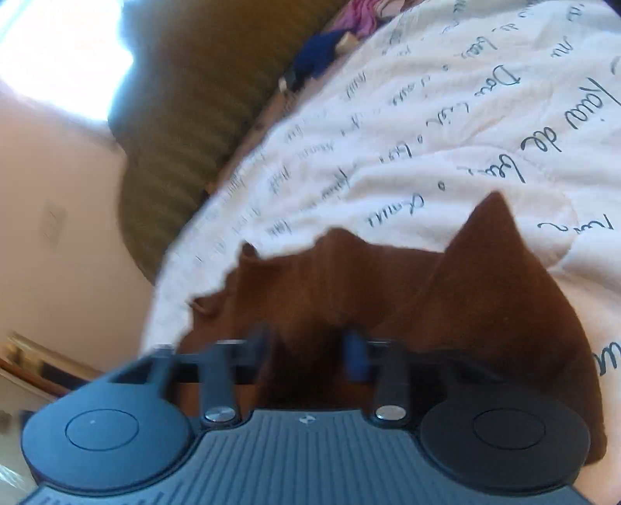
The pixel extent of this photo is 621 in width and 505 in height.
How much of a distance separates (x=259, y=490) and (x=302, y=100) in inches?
29.89

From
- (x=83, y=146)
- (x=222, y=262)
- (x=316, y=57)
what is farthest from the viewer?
(x=83, y=146)

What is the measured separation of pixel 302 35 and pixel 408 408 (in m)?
1.334

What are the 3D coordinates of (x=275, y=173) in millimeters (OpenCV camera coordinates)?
(-36, -103, 337)

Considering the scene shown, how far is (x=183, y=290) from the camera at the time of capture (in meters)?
0.488

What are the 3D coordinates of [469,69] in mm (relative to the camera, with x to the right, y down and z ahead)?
(128, -148, 162)

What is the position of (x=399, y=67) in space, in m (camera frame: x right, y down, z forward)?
(0.093, -0.191, 0.231)

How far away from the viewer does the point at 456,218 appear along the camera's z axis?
143mm

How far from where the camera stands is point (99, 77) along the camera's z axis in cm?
71.7

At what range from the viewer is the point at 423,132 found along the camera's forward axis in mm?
186

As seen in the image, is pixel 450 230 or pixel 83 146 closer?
pixel 450 230

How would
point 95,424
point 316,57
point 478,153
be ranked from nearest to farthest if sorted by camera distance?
point 95,424, point 478,153, point 316,57

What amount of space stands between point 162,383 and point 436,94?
24.8cm

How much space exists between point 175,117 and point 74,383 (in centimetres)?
103.8

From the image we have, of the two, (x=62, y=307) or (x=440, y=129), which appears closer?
(x=440, y=129)

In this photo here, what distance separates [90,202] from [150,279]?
383 mm

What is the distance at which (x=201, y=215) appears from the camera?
543mm

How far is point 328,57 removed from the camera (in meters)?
0.620

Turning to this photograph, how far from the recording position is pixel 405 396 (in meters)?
0.061

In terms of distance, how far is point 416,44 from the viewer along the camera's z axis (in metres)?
0.221

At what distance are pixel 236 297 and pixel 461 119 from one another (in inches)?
9.79

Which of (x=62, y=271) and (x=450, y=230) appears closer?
(x=450, y=230)

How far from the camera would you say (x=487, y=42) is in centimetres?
14.7
